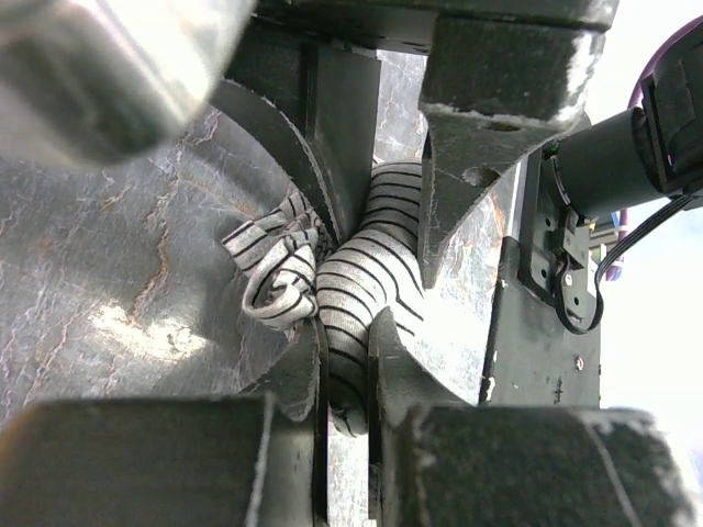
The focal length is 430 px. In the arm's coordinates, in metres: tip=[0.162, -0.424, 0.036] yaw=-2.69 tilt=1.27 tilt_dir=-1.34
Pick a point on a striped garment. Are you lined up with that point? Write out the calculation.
Striped garment: at (281, 249)
Spot straight below the gripper: (352, 319)
Offset right in the picture ≈ -0.030 m
Offset up in the picture ≈ 0.019 m
Picture right, in the arm's axes = (cos(yaw), sin(yaw)) = (cos(-2.69), sin(-2.69)) = (-0.900, -0.436)
Picture up, in the arm's axes = (-sin(yaw), cos(yaw)) = (0.436, -0.900)
Move = offset right × picture right + offset up × picture up = -0.030 × (-0.900, -0.436) + 0.019 × (0.436, -0.900) = (0.035, -0.004) m
New position = tip + move = (0.162, -0.424) + (0.035, -0.004) = (0.197, -0.428) m
Distance to move = √(0.035² + (-0.004)²) = 0.035 m
Lined up (within 0.02 m)? 0.035 ≥ 0.02, so no
